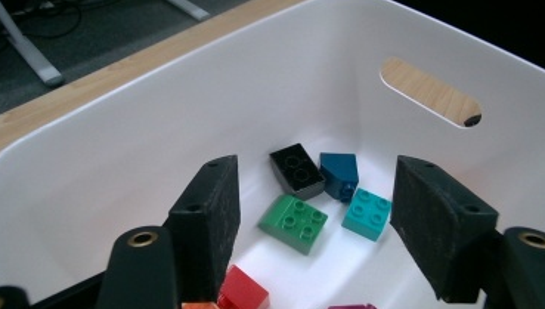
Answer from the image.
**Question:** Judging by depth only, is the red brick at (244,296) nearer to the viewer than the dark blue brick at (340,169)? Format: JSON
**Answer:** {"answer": true}

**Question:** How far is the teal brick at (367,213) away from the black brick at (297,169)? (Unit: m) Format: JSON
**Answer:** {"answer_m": 0.068}

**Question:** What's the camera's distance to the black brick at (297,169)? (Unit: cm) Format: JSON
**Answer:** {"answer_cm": 27.6}

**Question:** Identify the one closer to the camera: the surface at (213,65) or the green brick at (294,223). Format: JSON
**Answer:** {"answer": "surface at (213,65)"}

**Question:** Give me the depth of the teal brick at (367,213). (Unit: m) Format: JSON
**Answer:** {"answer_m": 0.257}

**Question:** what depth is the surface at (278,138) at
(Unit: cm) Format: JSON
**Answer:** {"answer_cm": 29.1}

